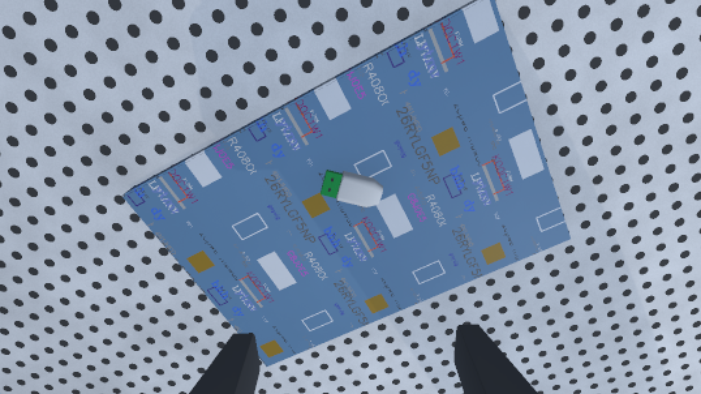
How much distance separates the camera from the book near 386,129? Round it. 0.20 m
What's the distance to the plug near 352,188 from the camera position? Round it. 0.21 m
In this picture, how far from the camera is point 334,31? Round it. 0.19 m
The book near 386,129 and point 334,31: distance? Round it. 0.06 m
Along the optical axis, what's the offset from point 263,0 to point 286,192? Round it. 0.03 m
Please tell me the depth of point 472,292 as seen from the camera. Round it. 0.26 m
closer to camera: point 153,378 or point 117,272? point 117,272
